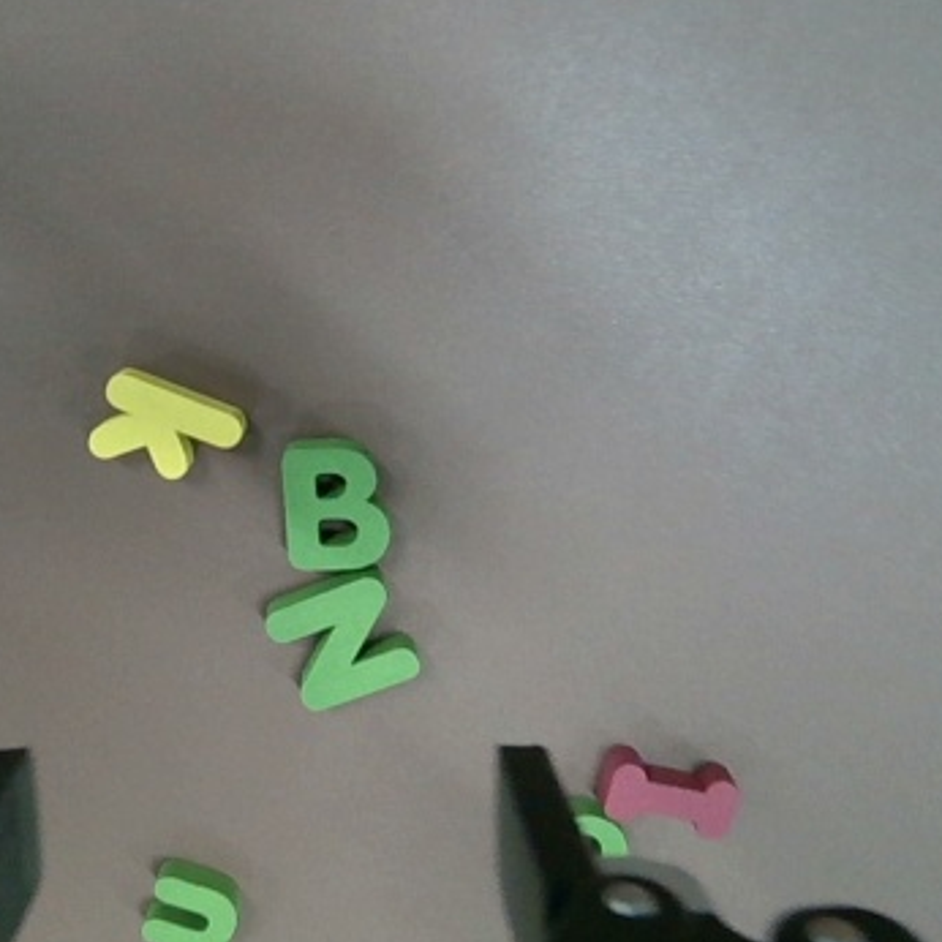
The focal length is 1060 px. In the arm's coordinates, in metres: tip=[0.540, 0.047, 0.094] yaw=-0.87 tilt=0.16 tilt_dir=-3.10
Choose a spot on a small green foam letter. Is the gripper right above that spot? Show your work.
Small green foam letter: at (194, 913)
Going straight down, the gripper lands at: (323, 559)
Gap right in the image ≈ -0.038 m
Gap up in the image ≈ -0.109 m
Image right, in the arm's axes = (cos(yaw), sin(yaw)) = (cos(-0.87), sin(-0.87)) = (0.645, -0.764)
Image up, in the arm's axes = (-sin(yaw), cos(yaw)) = (0.764, 0.645)
Move = gap right × image right + gap up × image up = -0.038 × (0.645, -0.764) + (-0.109) × (0.764, 0.645) = (-0.108, -0.041) m
New position = tip + move = (0.540, 0.047) + (-0.108, -0.041) = (0.432, 0.006) m
Length of the move = √((-0.108)² + (-0.041)²) = 0.116 m
Lined up (within 0.02 m)? 0.116 ≥ 0.02, so no
